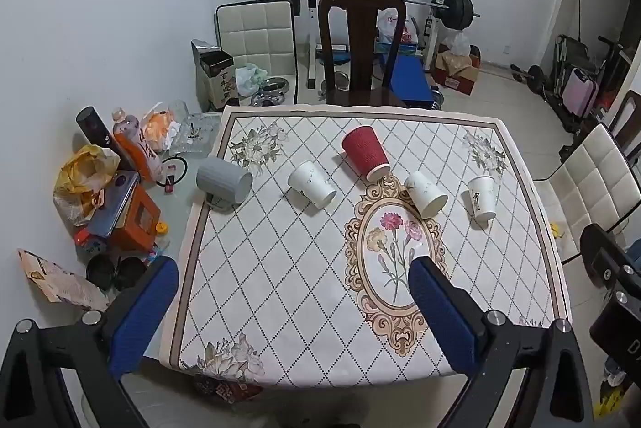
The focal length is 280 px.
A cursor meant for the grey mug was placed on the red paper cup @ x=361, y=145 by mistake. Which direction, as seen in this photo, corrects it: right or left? Left
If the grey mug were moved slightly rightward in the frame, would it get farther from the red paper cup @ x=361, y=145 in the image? No
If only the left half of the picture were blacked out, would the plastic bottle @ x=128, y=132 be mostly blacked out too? Yes
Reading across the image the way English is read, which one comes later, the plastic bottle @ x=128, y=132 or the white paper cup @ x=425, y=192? The white paper cup
